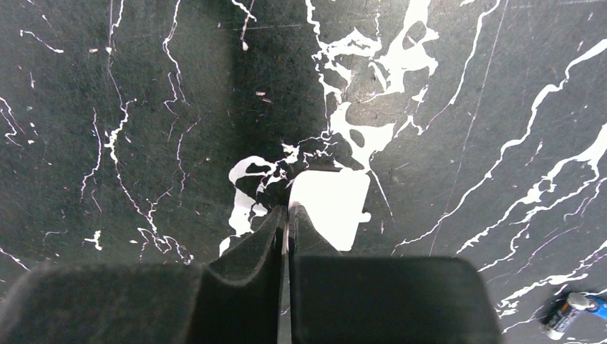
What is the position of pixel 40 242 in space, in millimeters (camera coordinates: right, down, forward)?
(-143, 36, 166)

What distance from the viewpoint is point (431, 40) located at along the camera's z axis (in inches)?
4.19

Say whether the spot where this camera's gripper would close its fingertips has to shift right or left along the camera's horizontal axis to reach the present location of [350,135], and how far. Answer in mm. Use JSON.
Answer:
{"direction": "right", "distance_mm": 27}

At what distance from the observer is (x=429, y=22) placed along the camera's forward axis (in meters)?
0.103

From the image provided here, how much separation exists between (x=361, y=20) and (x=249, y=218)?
102mm

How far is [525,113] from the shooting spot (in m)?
0.123

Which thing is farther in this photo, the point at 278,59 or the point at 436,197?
the point at 436,197

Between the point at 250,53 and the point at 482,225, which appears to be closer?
the point at 250,53

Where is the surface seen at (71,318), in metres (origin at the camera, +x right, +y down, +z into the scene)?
(-0.023, 0.014, 0.030)

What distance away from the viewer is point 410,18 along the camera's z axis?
102 mm

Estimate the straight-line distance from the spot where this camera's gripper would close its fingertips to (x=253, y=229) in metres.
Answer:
0.024

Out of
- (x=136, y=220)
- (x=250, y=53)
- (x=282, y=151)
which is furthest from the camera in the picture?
(x=136, y=220)

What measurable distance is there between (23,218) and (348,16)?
7.15 inches

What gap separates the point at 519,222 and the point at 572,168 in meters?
0.035

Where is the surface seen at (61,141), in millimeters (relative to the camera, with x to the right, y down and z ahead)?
(-102, -14, 129)

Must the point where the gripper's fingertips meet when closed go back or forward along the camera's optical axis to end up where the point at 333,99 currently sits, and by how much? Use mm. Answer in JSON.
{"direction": "back", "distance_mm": 30}

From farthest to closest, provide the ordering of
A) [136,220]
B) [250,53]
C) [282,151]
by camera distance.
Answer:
[136,220] > [282,151] > [250,53]

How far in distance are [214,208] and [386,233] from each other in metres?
0.089

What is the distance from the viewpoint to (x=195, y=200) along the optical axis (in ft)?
0.487

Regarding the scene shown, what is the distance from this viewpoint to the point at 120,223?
0.158 meters

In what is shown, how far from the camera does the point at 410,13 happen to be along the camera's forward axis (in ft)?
0.333

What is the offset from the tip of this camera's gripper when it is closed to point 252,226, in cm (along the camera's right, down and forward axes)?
(-1.9, 0.9, 1.0)

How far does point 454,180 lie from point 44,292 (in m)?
0.147

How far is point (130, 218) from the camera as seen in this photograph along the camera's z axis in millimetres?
155

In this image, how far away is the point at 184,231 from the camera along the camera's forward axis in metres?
0.161

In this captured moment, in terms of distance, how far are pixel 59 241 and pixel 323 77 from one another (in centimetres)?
16.5

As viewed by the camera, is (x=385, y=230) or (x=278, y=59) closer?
(x=278, y=59)
